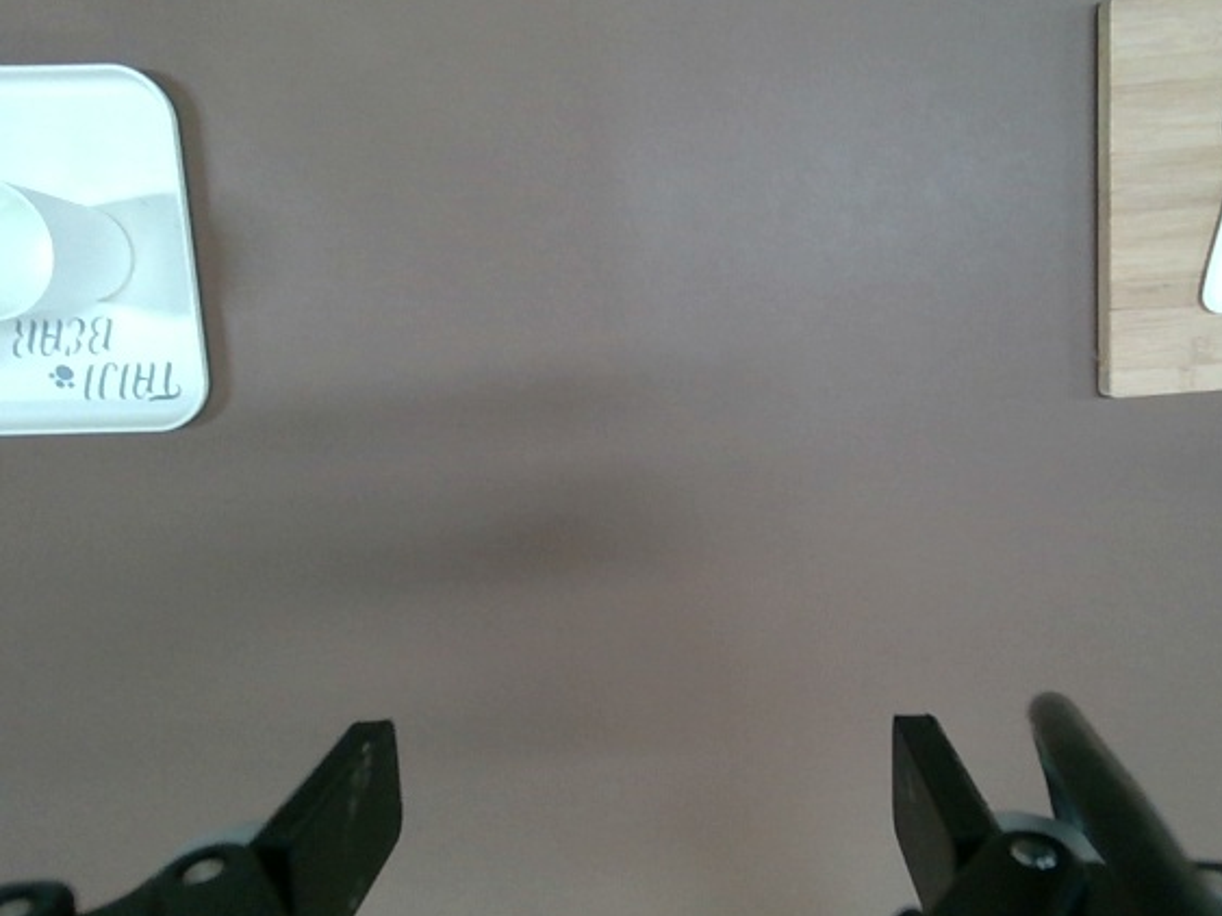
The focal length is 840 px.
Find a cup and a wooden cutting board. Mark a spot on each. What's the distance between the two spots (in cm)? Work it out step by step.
Cup: pixel (66, 252), depth ≈ 45.9 cm
Wooden cutting board: pixel (1175, 46), depth ≈ 48.7 cm
Difference across the image ≈ 64.1 cm
Depth difference = 48.7 - 45.9 = 2.8 cm
Distance = √(difference across the image² + depth difference²) = √(64.1² + 2.8²) = 64.2 cm
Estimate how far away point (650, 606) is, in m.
0.563
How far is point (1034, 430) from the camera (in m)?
0.543
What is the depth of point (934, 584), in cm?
56.1
